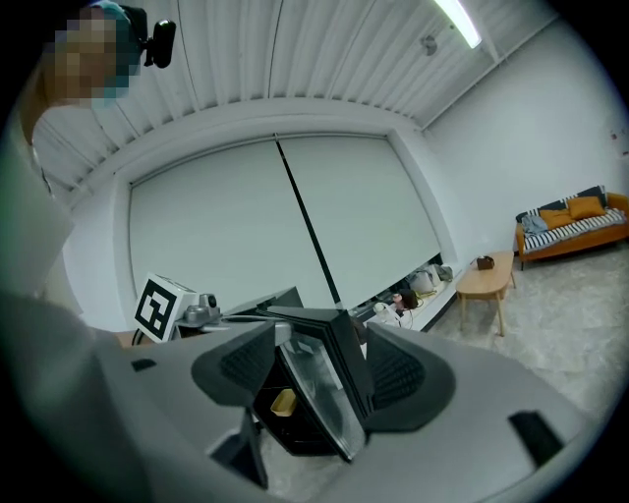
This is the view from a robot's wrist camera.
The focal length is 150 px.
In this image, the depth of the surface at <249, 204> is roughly 1.24 metres.
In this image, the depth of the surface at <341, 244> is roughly 1.40 metres.
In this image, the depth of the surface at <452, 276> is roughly 1.38 metres.
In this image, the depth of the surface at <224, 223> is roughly 1.15 metres.
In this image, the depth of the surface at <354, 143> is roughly 1.75 metres.
